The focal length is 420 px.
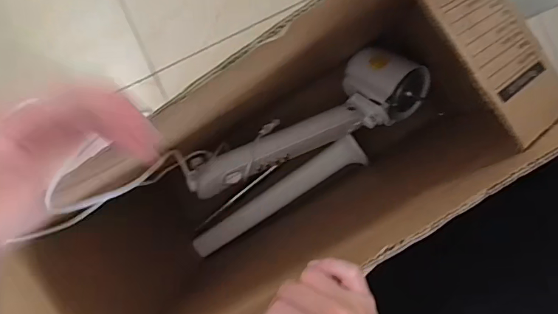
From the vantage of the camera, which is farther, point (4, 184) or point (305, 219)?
point (305, 219)

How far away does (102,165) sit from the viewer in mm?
431

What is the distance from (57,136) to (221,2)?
0.753 metres

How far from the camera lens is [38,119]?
0.263 metres

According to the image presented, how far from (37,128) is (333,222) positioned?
1.701 feet

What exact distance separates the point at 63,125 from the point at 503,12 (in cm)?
40.6

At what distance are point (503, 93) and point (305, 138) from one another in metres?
0.430

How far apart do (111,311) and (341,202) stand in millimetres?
406

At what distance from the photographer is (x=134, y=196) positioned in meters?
0.698

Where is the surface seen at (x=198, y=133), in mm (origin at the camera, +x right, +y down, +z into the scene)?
(-152, -45, 798)

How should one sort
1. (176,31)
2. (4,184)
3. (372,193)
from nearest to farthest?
(4,184)
(372,193)
(176,31)

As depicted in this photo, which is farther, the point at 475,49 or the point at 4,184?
the point at 475,49

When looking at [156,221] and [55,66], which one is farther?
[55,66]

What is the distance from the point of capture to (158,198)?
735mm

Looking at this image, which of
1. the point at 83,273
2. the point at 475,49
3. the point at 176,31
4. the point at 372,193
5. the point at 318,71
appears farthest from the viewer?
the point at 176,31

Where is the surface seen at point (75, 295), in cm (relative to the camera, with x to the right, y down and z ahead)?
(-29.2, 19.9, 60.8)

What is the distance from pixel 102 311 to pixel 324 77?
0.571m

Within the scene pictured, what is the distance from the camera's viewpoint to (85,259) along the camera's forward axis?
24.41 inches

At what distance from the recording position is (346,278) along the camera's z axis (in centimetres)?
35.6

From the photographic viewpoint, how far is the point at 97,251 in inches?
24.91

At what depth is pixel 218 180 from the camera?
0.761 metres

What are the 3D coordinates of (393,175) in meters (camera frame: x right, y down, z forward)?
(0.205, 0.034, 0.762)

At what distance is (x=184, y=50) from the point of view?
97.0cm
